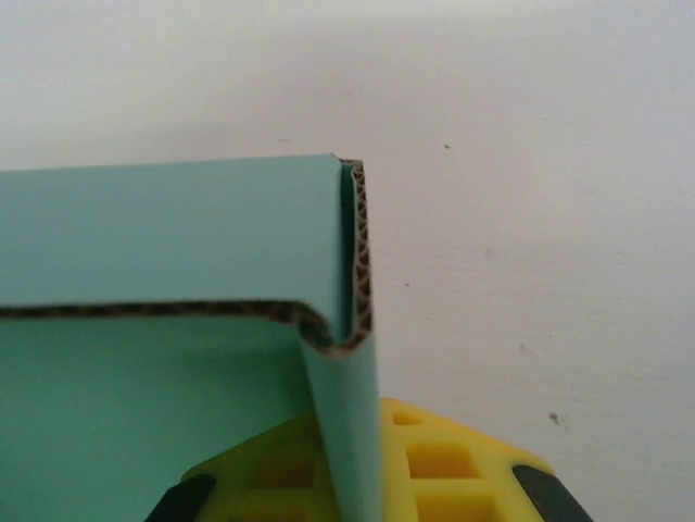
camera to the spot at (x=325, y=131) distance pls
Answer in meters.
0.161 m.
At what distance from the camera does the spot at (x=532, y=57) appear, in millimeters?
154 mm.
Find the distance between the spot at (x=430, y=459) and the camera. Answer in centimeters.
7.2 cm.
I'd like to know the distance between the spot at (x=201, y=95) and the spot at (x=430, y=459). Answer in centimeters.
16.9 cm.
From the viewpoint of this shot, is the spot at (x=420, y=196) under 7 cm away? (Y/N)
N.
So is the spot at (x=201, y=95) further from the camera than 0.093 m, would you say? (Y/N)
Y.
